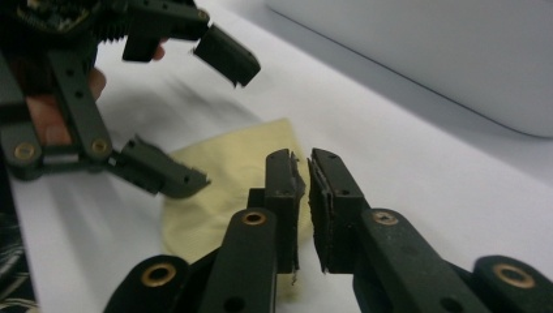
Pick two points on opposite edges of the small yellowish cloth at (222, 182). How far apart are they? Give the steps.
Actual size: about 9.5 cm
Opposite edges: (162, 220), (295, 139)
Size in the image = sqrt((295 - 162)^2 + (220 - 139)^2) = 156 px
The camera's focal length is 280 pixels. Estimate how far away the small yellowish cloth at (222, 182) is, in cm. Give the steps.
Distance = focal length * actual size / size in the image = 280 * 9.5 / 156 = 17.1 cm
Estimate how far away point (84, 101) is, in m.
0.118
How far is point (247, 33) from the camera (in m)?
0.282
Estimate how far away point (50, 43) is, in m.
0.122
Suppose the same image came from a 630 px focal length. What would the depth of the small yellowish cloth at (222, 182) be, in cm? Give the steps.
Distance = focal length * actual size / size in the image = 630 * 9.5 / 156 = 38.4 cm
